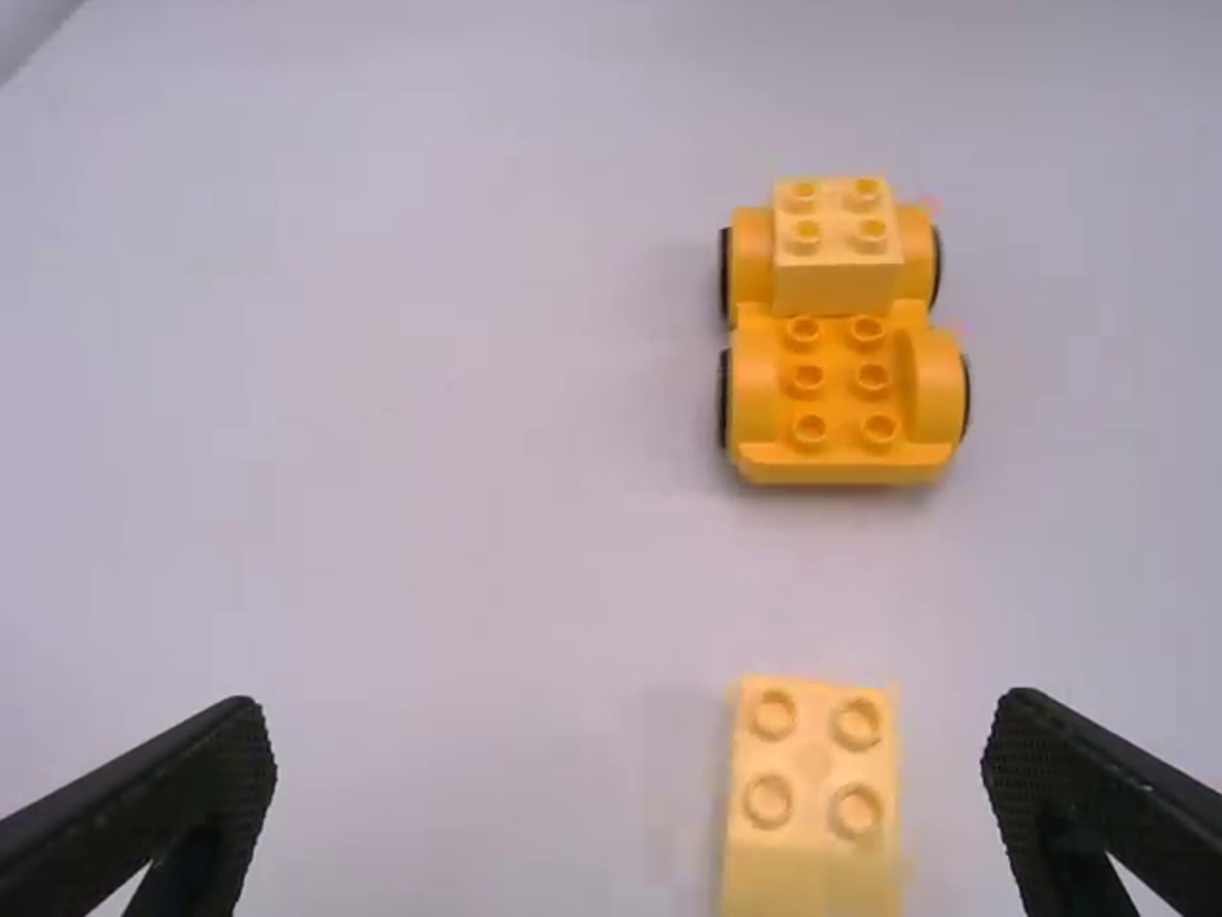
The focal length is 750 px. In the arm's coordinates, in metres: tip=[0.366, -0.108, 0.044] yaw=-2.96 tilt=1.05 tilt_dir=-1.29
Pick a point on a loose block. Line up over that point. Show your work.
Loose block: pixel (812, 791)
Spot straight below the gripper: (693, 826)
Error right in the picture: about 0.025 m
Error up in the picture: about 0.003 m
Picture right, in the arm's axes = (cos(yaw), sin(yaw)) = (cos(-2.96), sin(-2.96)) = (-0.984, -0.181)
Picture up, in the arm's axes = (-sin(yaw), cos(yaw)) = (0.181, -0.984)
Move = error right * picture right + error up * picture up = 0.025 * (-0.984, -0.181) + 0.003 * (0.181, -0.984) = (-0.024, -0.007) m
Goal = tip + move = (0.366, -0.108) + (-0.024, -0.007) = (0.342, -0.115) m
Distance to move = sqrt((-0.024)^2 + (-0.007)^2) = 0.025 m
Lined up to begin with (within 0.02 m)? 0.025 >= 0.02, so no
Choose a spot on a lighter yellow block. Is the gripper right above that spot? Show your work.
Lighter yellow block: pixel (835, 251)
Spot straight below the gripper: (693, 826)
Error right in the picture: about 0.047 m
Error up in the picture: about 0.127 m
Picture right, in the arm's axes = (cos(yaw), sin(yaw)) = (cos(-2.96), sin(-2.96)) = (-0.984, -0.181)
Picture up, in the arm's axes = (-sin(yaw), cos(yaw)) = (0.181, -0.984)
Move = error right * picture right + error up * picture up = 0.047 * (-0.984, -0.181) + 0.127 * (0.181, -0.984) = (-0.023, -0.133) m
Goal = tip + move = (0.366, -0.108) + (-0.023, -0.133) = (0.343, -0.241) m
Distance to move = sqrt((-0.023)^2 + (-0.133)^2) = 0.135 m
Lined up (within 0.02 m)? 0.135 >= 0.02, so no
